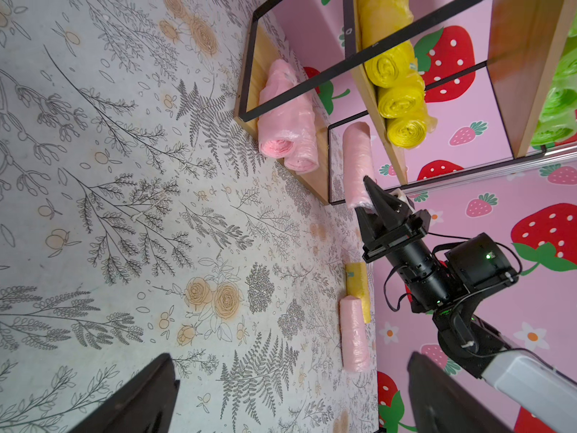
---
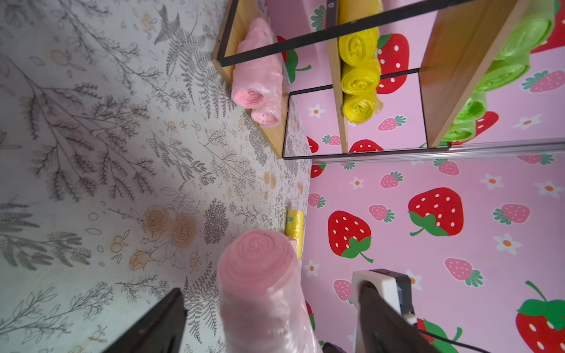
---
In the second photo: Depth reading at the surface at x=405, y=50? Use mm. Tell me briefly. It's roughly 529 millimeters from the lens.
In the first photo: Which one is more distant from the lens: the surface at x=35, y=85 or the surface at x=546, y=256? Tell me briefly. It would be the surface at x=546, y=256.
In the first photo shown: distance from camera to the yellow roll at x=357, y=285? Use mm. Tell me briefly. Close to 552 millimeters.
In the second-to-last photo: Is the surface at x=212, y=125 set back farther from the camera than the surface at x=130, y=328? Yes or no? yes
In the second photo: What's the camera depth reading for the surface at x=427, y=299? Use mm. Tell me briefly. That's 618 millimeters.
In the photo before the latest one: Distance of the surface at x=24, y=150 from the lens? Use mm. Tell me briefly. About 167 millimeters.
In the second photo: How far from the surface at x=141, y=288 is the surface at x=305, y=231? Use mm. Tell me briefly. They're about 700 millimeters apart.
